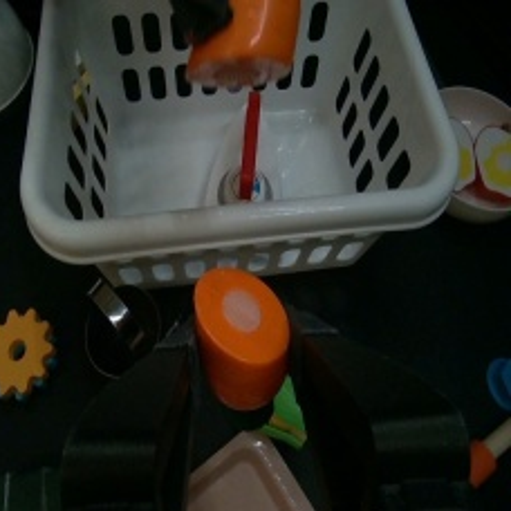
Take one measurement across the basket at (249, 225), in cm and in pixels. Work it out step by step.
True span ≈ 26.7 cm
Opposite edges: (25, 143), (456, 143)
Span in pixels = 456 - 25 = 431 px
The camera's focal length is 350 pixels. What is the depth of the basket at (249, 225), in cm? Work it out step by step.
Distance from the camera = focal length * true span / span in pixels = 350 * 26.7 / 431 = 21.7 cm
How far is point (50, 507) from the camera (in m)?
0.21
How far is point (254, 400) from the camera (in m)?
0.12
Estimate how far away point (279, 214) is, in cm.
20.3
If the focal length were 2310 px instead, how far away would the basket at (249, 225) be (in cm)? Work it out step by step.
Distance from the camera = focal length * true span / span in pixels = 2310 * 26.7 / 431 = 143.1 cm
